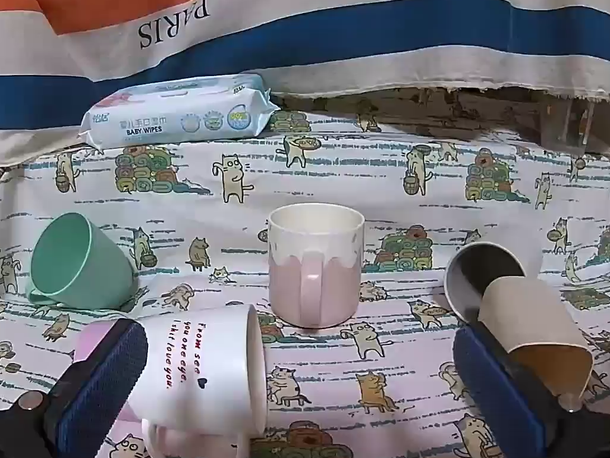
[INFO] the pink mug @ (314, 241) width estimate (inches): 3.0
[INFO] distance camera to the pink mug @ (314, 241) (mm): 278
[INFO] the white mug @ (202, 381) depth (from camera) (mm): 162
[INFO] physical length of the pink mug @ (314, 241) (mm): 117
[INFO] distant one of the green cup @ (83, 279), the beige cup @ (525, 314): green cup
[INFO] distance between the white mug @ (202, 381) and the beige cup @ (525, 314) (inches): 7.8
